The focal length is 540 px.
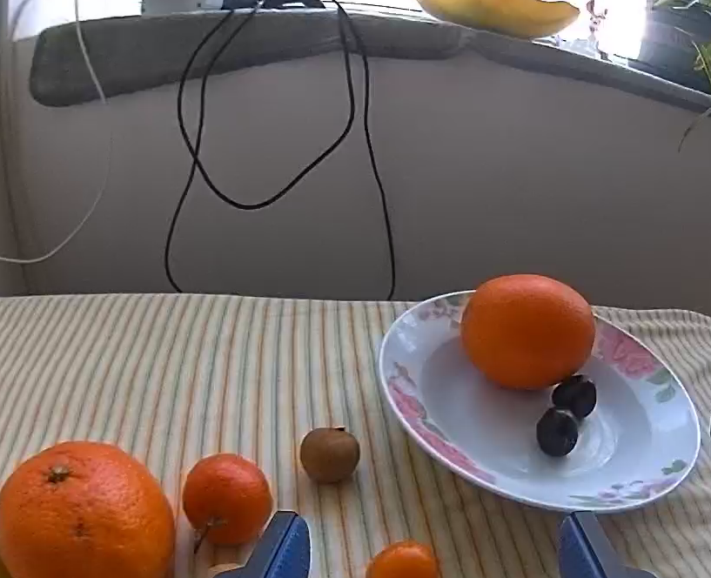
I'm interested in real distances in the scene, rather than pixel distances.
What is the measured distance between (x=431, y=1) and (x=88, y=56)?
0.340 m

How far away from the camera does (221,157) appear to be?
0.498 meters

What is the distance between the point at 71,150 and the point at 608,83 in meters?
0.540

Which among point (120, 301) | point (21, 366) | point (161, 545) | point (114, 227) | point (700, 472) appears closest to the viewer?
point (161, 545)

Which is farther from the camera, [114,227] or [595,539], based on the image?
[114,227]

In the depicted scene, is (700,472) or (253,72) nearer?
(700,472)

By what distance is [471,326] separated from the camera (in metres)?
0.279

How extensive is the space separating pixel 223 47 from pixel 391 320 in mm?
292

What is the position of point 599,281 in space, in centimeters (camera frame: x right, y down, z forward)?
(29.1, -1.6, 60.1)

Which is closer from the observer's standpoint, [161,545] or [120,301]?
[161,545]

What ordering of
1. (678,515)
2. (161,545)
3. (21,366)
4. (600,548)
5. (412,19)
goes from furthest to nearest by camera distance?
1. (412,19)
2. (21,366)
3. (678,515)
4. (161,545)
5. (600,548)

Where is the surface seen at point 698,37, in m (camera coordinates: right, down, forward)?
(0.346, -0.291, 0.445)

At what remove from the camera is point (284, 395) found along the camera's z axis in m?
0.285

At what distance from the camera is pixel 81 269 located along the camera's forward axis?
1.760 ft

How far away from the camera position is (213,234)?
536 millimetres

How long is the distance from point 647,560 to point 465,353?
15.5 cm

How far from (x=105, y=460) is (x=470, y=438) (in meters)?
0.170

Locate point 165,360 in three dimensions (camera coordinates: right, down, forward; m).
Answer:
(-0.113, 0.038, 0.301)

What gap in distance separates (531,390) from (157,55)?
1.405 feet

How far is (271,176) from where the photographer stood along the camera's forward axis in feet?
1.687

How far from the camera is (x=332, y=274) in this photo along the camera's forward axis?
1.883ft

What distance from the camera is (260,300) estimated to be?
1.195ft

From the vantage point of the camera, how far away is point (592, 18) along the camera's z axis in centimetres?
103.6
